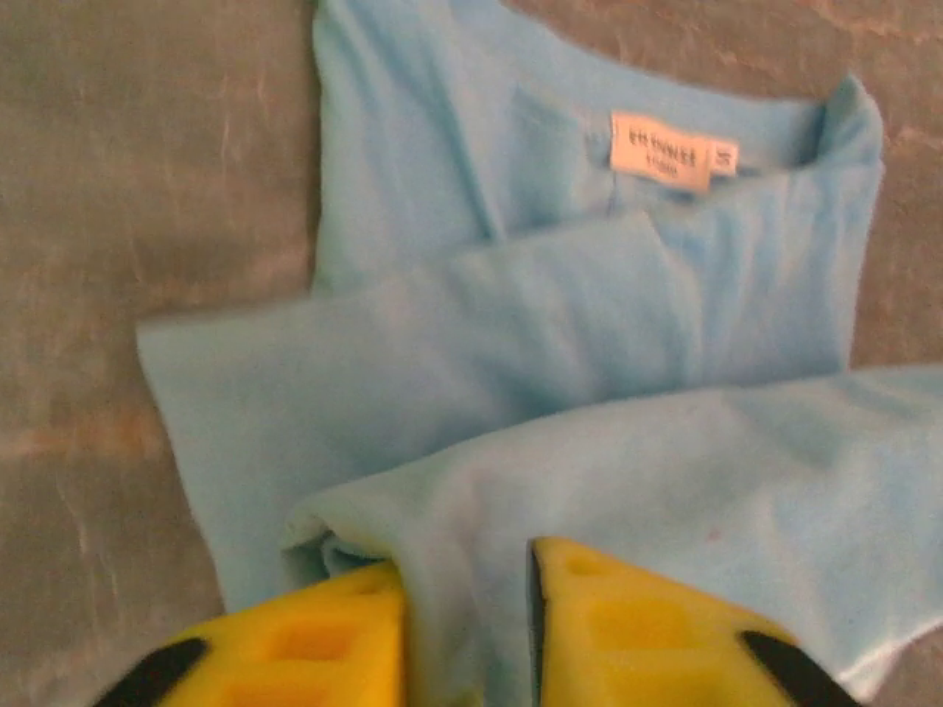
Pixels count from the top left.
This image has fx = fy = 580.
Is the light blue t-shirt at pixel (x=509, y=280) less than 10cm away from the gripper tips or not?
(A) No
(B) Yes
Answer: (B)
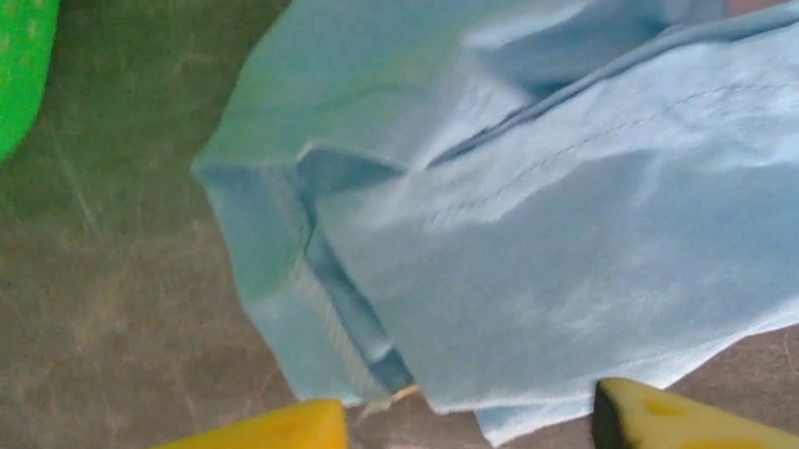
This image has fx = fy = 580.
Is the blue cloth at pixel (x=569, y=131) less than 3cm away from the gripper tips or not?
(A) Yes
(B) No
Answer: (B)
